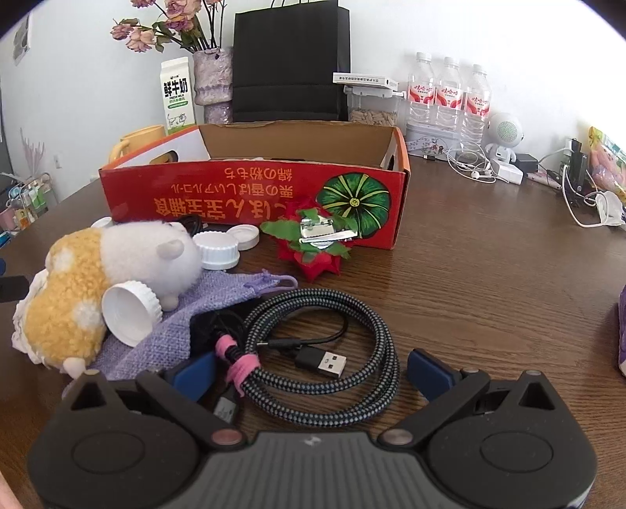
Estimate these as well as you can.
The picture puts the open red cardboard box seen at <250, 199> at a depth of 9 inches.
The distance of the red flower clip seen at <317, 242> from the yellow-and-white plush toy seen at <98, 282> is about 6 inches.
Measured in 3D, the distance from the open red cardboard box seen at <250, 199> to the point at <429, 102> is 20 inches.
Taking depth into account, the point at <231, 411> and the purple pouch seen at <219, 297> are 3 inches apart.
